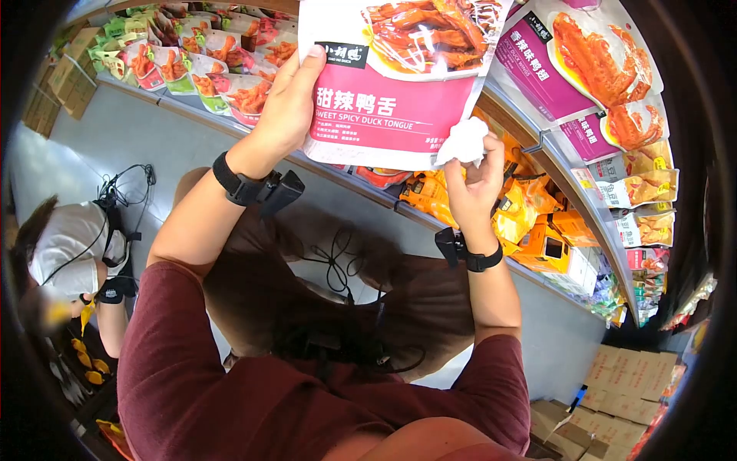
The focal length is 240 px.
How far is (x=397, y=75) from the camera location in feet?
0.60

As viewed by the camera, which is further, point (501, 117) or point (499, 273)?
point (499, 273)

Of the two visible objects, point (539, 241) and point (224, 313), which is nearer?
point (224, 313)

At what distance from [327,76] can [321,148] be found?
0.08 metres

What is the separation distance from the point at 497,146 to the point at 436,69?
0.373 ft

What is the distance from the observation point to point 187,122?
64.4cm

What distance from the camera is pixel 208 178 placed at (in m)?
0.21

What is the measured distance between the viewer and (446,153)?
9.69 inches

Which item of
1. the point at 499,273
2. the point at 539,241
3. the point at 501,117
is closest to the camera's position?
the point at 501,117

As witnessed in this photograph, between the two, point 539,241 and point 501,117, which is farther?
point 539,241

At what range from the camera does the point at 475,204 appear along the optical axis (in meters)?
0.26

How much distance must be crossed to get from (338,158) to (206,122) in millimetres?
728

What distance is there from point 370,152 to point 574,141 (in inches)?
12.62

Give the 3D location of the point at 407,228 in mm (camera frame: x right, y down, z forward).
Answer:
(167, 30, 898)

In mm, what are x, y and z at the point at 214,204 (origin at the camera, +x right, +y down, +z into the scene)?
(-160, -17, 216)

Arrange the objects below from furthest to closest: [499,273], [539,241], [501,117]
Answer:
[539,241], [499,273], [501,117]

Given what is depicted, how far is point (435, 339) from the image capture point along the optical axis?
0.38 m

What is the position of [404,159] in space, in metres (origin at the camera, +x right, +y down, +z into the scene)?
(0.045, -0.068, 0.255)

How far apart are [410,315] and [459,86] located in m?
0.39

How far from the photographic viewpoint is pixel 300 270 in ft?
2.77

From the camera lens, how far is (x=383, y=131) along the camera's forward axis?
226mm

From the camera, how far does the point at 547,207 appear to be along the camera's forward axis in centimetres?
64.3

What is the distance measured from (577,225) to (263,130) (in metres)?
1.01
